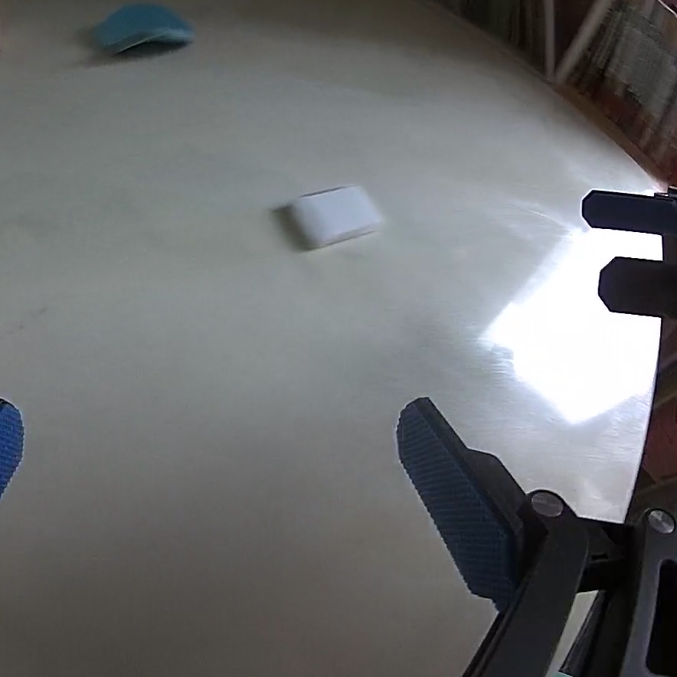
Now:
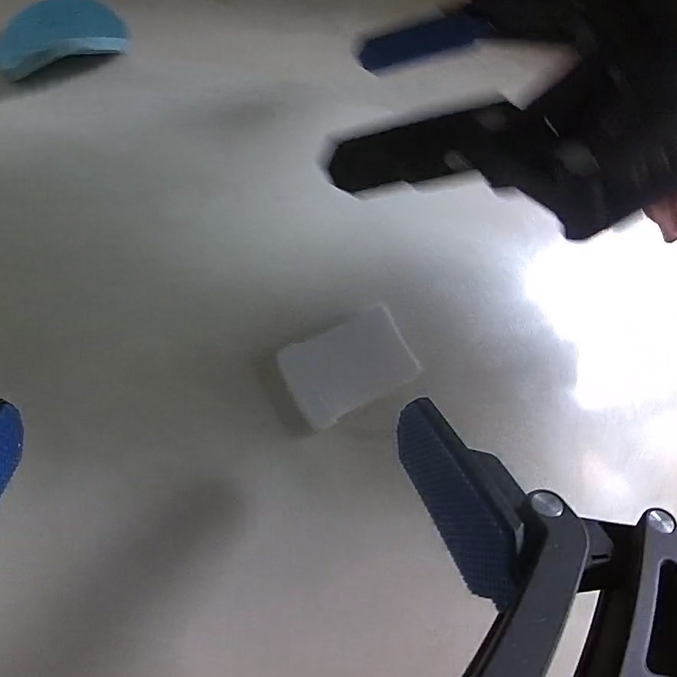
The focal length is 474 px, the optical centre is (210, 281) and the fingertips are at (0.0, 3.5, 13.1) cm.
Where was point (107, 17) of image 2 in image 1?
[176, 19]
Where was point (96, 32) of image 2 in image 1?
[172, 26]
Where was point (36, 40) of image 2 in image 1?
[129, 27]
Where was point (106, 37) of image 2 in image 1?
[179, 30]
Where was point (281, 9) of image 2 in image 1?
[296, 27]
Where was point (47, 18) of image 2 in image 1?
[135, 15]
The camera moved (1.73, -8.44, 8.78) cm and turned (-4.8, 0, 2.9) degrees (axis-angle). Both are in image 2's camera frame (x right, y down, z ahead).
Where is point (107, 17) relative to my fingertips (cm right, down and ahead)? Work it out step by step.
Same point in image 1: (176, 19)
Lens distortion: too large to triangulate
Estimated depth ≈ 21.1 cm
Right of the camera ≈ -5.3 cm
Down from the camera ≈ -13.5 cm
From the fingertips = (right, down, depth) - fingertips = (-5.3, -13.5, 21.1) - (0.0, 3.5, 13.1) = (-5.3, -17.0, 8.0) cm
Would the fingertips close on that exact spot? no
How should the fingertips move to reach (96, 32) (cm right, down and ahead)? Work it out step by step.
Same point in image 1: (172, 26)
Lens distortion: too large to triangulate
Estimated depth ≈ 20.1 cm
Right of the camera ≈ -5.5 cm
Down from the camera ≈ -12.0 cm
From the fingertips = (right, down, depth) - fingertips = (-5.5, -12.0, 20.1) - (0.0, 3.5, 13.1) = (-5.5, -15.5, 7.0) cm
Would the fingertips close on that exact spot? no
